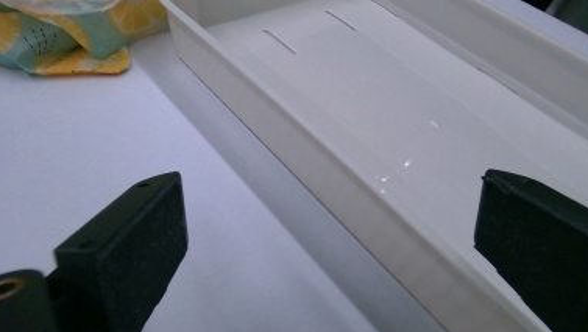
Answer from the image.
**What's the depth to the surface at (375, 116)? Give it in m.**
0.209 m.

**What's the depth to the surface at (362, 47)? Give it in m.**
0.255 m.

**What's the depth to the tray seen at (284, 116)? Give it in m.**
0.149 m.

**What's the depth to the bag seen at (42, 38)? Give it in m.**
0.185 m.

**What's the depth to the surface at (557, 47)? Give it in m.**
0.224 m.

